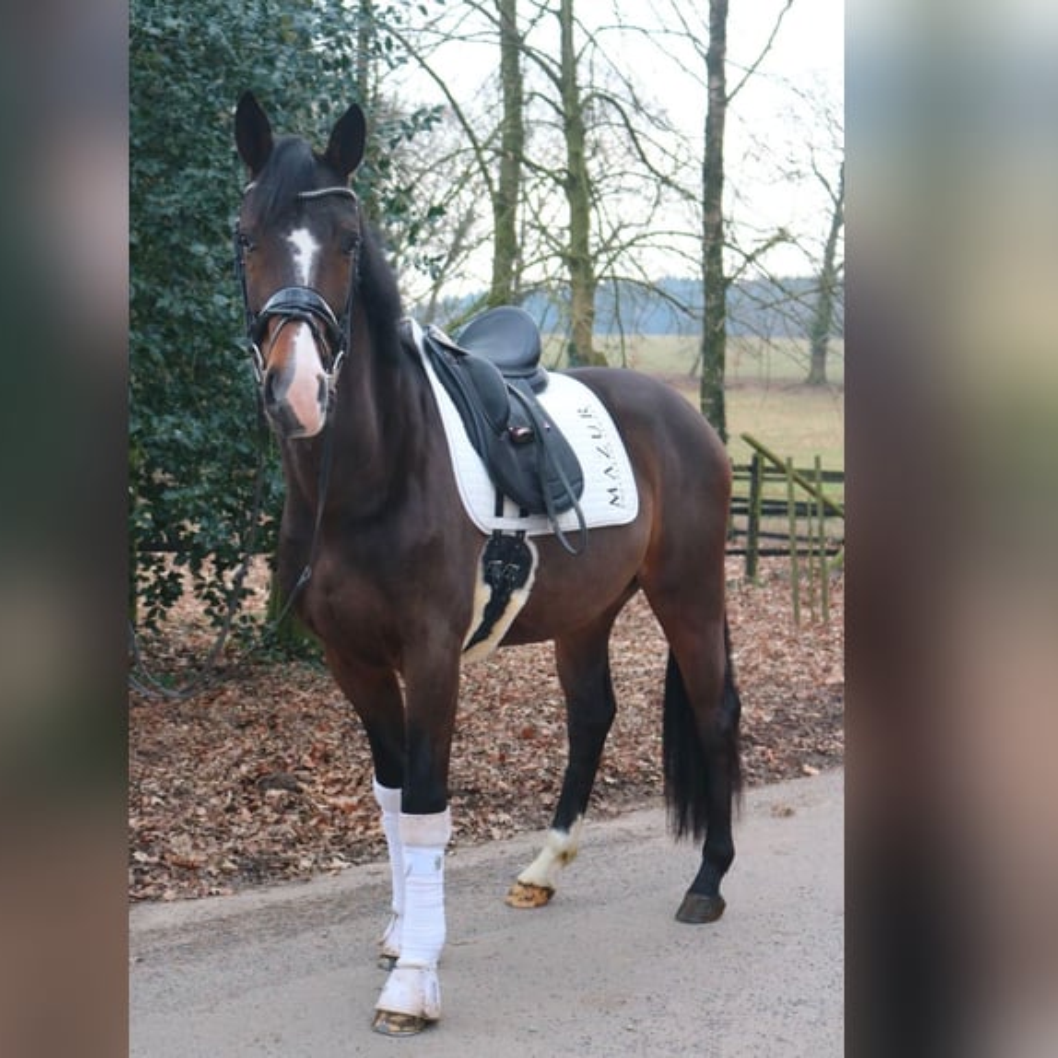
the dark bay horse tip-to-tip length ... 8 ft
